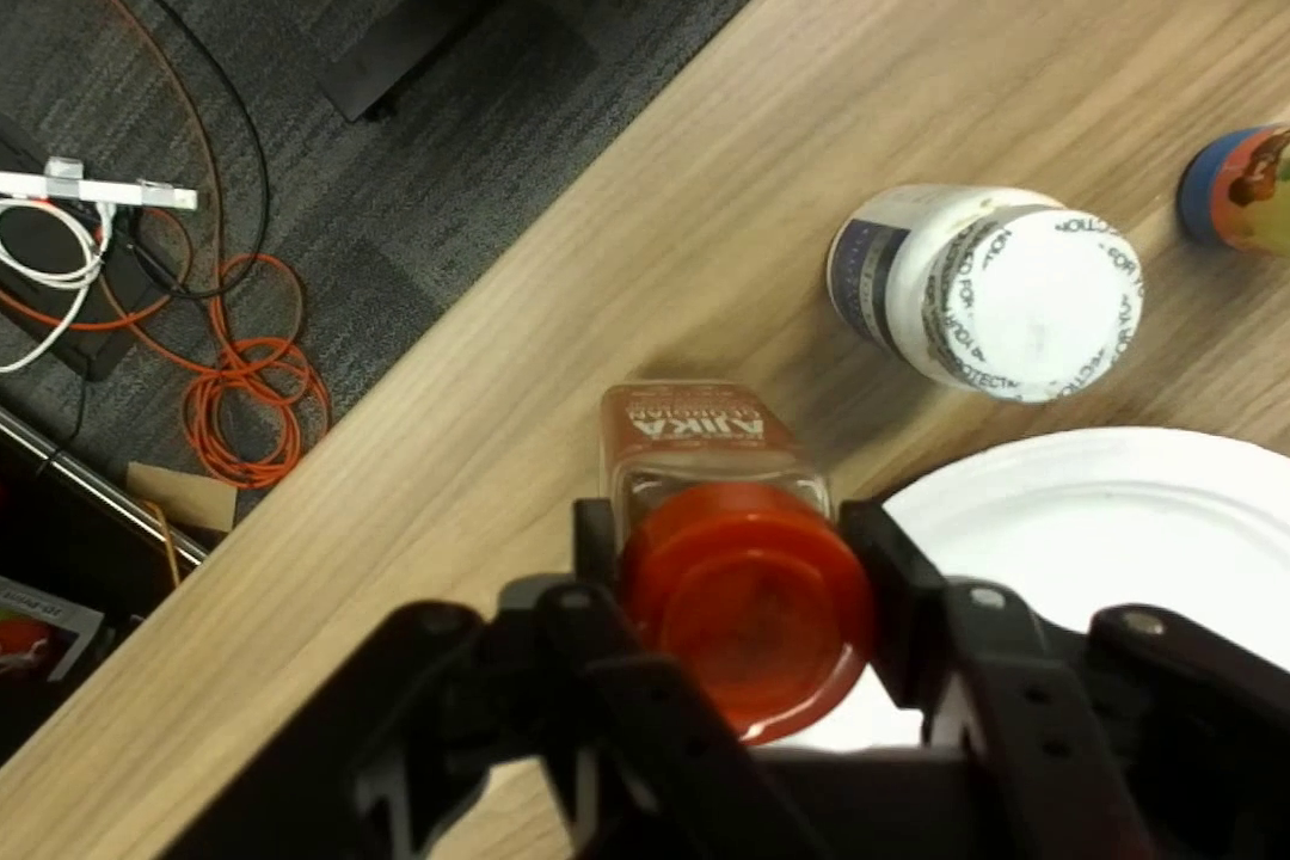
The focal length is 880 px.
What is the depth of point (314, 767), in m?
0.091
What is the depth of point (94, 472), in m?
1.362
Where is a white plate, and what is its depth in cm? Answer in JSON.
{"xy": [1116, 515], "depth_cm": 27.4}
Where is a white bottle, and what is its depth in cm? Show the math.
Position in the image: (982, 278)
Endpoints: (957, 386), (1009, 189)
Size in pixels = √((1009 − 957)² + (386 − 189)²) = 204 px
Actual size ≈ 4.4 cm
Depth = focal length × actual size / size in pixels = 880 × 4.4 / 204 = 19.0 cm
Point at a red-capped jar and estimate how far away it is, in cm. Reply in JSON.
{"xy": [743, 589], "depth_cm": 14.5}
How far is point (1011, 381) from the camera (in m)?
0.182
